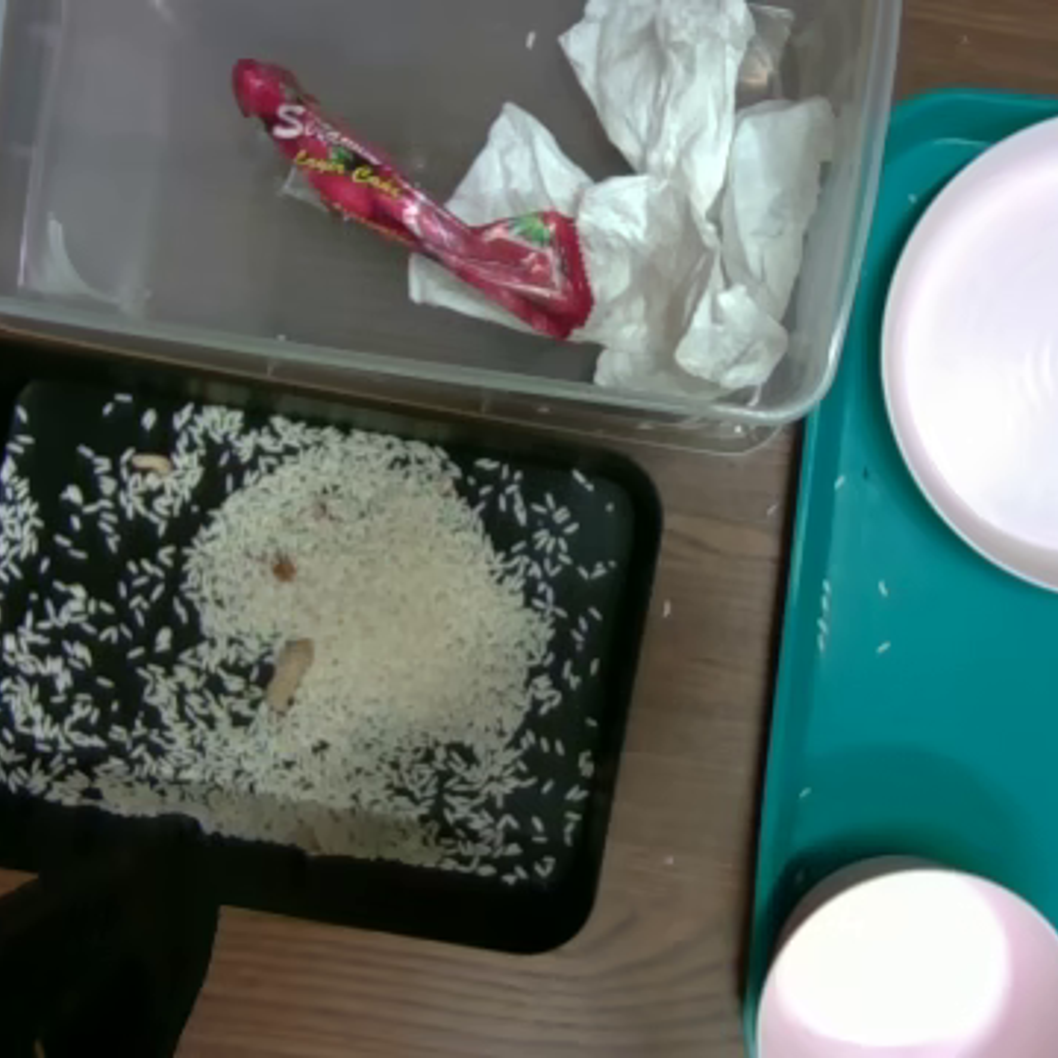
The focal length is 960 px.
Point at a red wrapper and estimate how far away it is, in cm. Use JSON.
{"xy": [512, 254], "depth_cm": 34.3}
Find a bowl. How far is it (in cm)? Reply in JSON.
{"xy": [924, 968], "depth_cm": 37.6}
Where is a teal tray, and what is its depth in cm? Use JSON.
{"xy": [1003, 747], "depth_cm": 38.5}
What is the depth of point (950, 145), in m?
0.380
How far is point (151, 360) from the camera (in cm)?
37.2
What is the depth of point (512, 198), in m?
0.355
